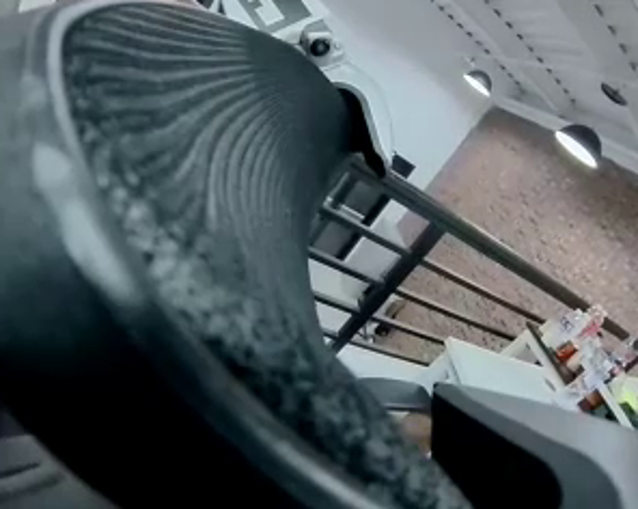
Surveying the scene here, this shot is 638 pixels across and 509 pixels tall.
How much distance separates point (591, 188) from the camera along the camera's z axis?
305.9cm

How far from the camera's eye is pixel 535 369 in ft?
3.209

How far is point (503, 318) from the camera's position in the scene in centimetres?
385.6

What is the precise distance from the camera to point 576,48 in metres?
2.384

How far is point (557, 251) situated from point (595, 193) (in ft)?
2.901

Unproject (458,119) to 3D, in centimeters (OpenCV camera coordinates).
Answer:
(253.6, -253.2, 538.9)

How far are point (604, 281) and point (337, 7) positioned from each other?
534.8 centimetres

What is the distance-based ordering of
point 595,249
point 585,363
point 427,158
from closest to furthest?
point 585,363 → point 595,249 → point 427,158

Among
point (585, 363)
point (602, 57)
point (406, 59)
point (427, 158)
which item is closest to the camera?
point (585, 363)

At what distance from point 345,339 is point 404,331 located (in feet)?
0.919

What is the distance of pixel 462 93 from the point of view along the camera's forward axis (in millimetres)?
5082

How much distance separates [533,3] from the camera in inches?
89.70

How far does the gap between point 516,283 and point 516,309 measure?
2845 mm

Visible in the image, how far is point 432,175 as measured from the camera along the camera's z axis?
615.5 cm

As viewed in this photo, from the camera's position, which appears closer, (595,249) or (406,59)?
(595,249)

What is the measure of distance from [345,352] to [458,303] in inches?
146.06

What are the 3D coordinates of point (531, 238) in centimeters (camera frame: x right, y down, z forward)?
(274.9, -18.1, 367.2)

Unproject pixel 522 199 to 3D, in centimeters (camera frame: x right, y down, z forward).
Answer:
(288.9, -77.1, 402.5)

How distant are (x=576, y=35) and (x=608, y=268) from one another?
2376mm

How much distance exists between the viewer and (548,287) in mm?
1320

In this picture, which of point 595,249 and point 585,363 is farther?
point 595,249

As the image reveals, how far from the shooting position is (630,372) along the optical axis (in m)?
2.050

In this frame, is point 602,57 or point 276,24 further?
point 602,57
